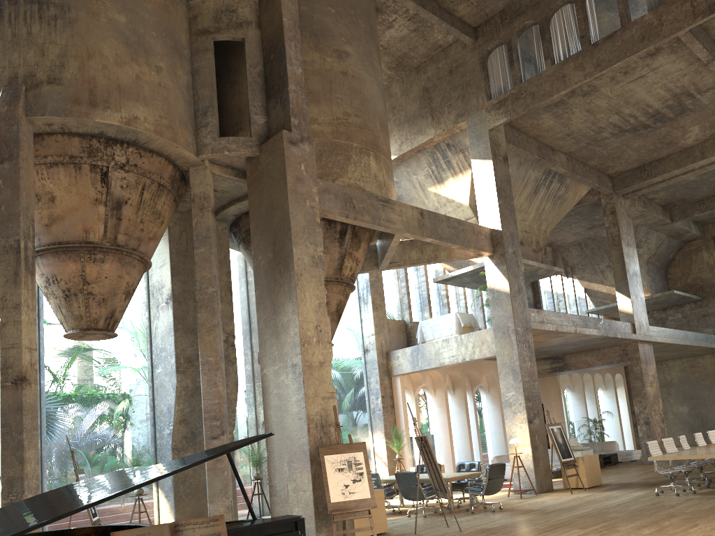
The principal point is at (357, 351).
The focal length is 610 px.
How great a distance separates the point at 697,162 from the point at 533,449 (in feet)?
35.8

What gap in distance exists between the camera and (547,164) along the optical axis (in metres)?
17.5

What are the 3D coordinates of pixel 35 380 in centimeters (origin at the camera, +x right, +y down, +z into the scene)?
(-419, 39, 800)

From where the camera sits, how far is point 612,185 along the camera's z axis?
2018 cm

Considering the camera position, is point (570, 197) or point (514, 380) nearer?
point (514, 380)

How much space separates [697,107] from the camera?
16100mm

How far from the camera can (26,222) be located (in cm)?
815

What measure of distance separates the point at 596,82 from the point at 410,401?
42.1 metres

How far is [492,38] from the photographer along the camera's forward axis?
15058 mm

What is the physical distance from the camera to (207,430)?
9.60m

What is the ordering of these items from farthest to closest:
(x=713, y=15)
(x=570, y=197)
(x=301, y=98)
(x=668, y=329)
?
(x=668, y=329) > (x=570, y=197) > (x=713, y=15) > (x=301, y=98)

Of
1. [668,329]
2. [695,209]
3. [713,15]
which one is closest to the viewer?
[713,15]

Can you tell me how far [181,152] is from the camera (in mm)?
9744

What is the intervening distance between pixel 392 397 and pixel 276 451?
859cm

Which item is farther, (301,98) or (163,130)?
(301,98)

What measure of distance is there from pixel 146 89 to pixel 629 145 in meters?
14.4

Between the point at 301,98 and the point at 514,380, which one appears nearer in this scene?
the point at 301,98

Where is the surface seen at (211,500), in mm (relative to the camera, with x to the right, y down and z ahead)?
(-2241, 2297, 9447)

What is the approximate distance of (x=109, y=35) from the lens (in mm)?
8936

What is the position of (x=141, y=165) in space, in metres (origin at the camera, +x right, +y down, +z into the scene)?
(-3.35, -2.89, 9.52)

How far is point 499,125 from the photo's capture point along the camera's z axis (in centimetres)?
1492

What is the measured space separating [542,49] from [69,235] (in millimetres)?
11093

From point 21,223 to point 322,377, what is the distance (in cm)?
458
